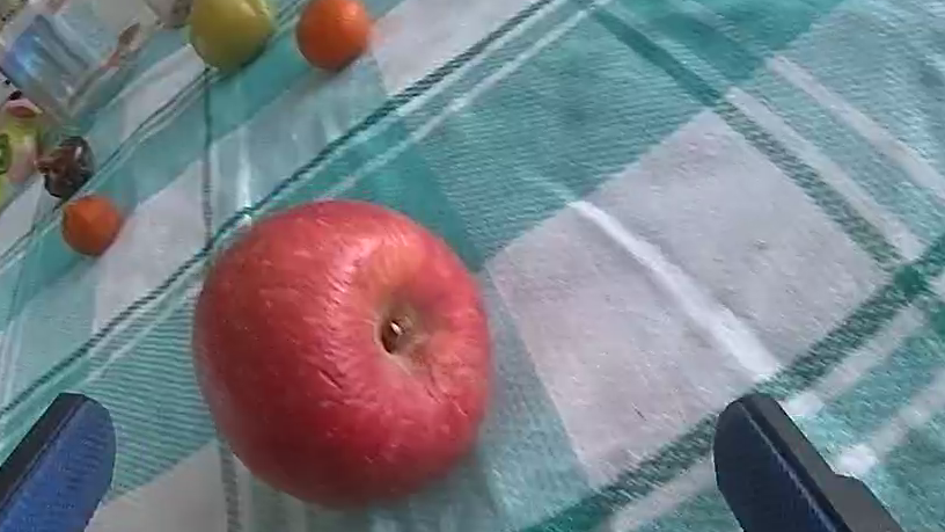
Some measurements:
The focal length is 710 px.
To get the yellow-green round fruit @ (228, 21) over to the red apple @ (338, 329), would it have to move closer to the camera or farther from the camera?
Closer
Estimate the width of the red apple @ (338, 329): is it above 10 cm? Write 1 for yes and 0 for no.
0
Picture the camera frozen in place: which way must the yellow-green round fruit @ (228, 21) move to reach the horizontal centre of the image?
Right
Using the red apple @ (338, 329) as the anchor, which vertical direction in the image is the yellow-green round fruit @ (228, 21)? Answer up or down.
Up
